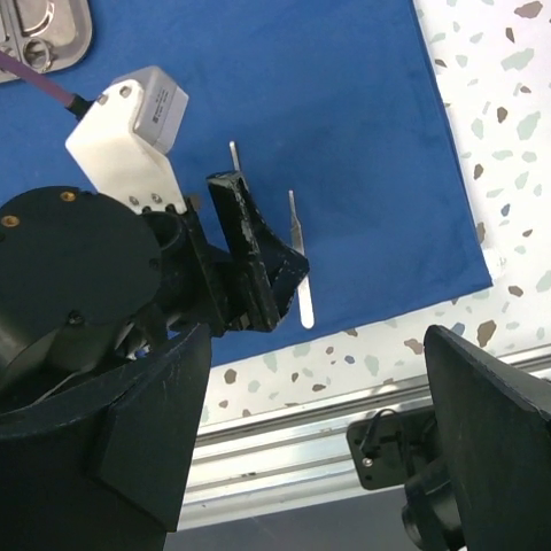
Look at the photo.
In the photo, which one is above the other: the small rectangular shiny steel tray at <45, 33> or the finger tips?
The small rectangular shiny steel tray at <45, 33>

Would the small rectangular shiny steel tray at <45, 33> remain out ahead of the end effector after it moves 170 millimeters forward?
Yep

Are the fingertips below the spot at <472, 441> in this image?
Nope

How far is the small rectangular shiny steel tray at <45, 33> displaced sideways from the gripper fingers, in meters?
Left by 0.239 meters

